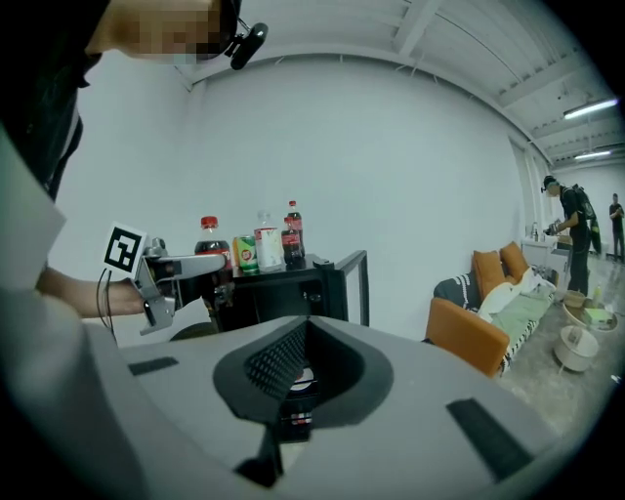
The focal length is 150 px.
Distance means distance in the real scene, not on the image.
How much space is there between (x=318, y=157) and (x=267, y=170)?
0.349 m

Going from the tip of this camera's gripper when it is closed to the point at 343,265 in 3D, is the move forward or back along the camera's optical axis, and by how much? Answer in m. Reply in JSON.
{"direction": "forward", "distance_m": 0.286}

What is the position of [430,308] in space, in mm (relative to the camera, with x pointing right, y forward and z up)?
(957, 970, -518)

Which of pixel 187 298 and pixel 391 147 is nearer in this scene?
pixel 187 298

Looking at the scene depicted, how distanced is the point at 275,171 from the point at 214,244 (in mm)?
828

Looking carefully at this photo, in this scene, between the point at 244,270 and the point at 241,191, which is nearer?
the point at 244,270

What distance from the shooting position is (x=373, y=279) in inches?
37.26

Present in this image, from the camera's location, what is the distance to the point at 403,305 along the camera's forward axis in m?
0.965

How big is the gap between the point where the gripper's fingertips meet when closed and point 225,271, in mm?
186

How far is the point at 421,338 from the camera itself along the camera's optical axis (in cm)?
99.5

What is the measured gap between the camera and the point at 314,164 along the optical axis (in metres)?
0.884

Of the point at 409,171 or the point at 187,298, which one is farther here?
the point at 409,171

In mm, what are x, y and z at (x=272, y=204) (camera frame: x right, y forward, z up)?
(-261, 902, 260)

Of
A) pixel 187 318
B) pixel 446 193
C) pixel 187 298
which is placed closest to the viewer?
pixel 187 298

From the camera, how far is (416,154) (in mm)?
882

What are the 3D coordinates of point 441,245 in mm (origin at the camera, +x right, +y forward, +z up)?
(999, 935, -3)

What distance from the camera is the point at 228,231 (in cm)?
90.9

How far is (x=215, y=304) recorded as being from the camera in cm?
21.9

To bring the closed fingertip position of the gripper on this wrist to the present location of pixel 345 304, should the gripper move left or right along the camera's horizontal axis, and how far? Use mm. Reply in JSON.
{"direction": "right", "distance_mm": 87}

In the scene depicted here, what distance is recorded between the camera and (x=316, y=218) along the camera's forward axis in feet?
2.994

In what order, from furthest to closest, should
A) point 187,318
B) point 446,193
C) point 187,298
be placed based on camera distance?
1. point 446,193
2. point 187,318
3. point 187,298

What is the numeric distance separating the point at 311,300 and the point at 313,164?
2.701 ft

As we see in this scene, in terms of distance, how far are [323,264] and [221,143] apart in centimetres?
116.6

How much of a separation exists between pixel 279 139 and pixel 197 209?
2.500 feet

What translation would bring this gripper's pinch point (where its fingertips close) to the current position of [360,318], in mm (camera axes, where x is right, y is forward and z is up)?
(236, 551, -307)

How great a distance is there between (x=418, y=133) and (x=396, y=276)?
1.161 metres

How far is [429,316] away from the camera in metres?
0.971
